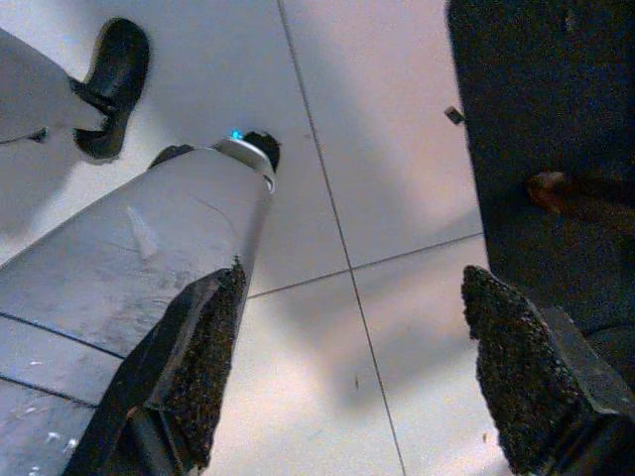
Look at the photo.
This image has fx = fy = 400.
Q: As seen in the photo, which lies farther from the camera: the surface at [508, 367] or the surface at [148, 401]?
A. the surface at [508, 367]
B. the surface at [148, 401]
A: A
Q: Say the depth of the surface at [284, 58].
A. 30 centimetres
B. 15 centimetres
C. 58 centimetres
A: C
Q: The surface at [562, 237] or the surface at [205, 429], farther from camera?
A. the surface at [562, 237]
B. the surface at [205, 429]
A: A
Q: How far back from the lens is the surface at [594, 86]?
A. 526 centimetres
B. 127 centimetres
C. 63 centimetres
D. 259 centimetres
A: C
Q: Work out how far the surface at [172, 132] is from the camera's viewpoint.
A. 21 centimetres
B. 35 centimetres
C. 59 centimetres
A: C
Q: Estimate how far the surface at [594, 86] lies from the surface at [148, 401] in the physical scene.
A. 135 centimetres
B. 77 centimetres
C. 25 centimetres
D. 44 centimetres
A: B
